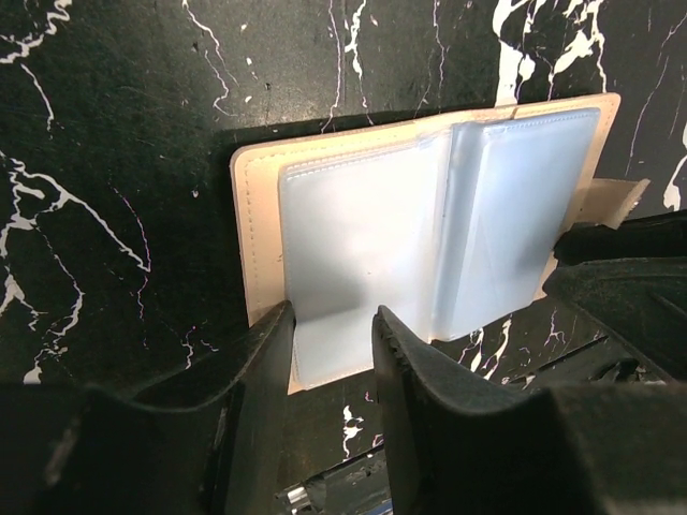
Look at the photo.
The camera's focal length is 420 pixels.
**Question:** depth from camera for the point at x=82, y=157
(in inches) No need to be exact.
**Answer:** Estimated at 4 in.

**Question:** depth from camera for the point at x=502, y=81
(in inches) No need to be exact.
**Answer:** Estimated at 6 in.

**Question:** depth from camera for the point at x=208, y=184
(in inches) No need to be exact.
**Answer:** Estimated at 5 in.

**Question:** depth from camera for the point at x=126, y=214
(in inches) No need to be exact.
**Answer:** Estimated at 4 in.

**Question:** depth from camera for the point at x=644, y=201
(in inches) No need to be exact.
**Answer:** Estimated at 9 in.

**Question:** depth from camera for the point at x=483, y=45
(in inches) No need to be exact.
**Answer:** Estimated at 5 in.

